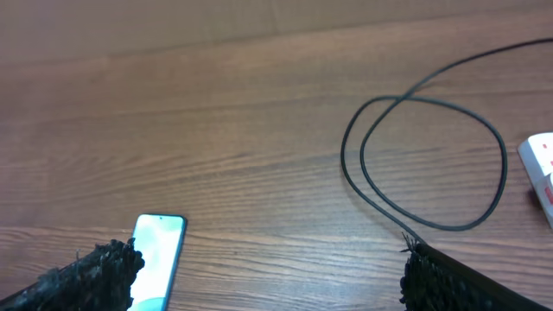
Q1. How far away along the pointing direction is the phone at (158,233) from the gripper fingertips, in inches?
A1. 9.0 inches

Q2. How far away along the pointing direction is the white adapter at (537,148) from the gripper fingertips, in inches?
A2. 8.9 inches

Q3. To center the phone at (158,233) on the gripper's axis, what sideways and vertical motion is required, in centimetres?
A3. 15.9 centimetres left, 18.5 centimetres down

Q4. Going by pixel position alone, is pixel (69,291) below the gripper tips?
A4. yes

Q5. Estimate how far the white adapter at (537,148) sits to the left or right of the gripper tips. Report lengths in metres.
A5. 0.304 metres right

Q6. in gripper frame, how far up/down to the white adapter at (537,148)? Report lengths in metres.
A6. 0.056 metres down

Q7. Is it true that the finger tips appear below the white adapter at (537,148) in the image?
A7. yes

